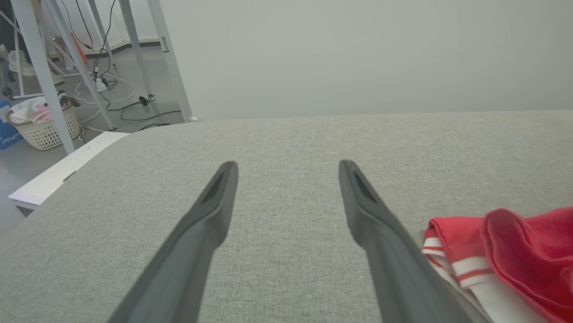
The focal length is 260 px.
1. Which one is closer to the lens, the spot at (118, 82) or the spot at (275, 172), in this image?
The spot at (275, 172).
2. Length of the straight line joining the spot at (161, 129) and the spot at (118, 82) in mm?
1845 mm.
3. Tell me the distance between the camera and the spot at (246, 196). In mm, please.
269 mm.
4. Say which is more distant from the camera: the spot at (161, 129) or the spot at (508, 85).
The spot at (508, 85).
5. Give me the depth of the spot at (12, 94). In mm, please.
1749 mm.
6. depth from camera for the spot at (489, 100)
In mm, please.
595 mm.
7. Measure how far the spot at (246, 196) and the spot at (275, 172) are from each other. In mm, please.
46 mm.
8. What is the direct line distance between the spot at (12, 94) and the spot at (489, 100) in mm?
2817 mm.
